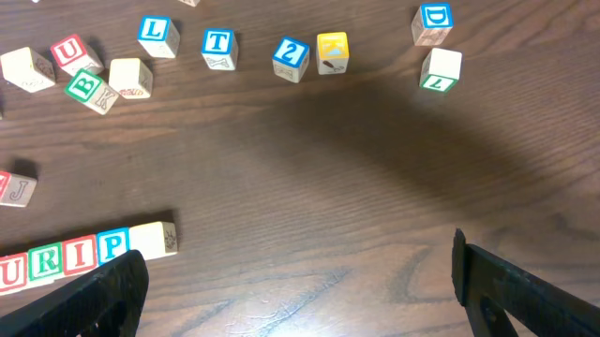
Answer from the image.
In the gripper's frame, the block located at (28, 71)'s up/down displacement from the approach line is 3.2 centimeters up.
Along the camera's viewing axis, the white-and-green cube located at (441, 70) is 30.0 centimeters out.
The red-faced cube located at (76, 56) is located 34.8 centimeters from the end effector's fingertips.
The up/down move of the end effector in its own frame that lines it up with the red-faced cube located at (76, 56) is 4.6 centimeters up.
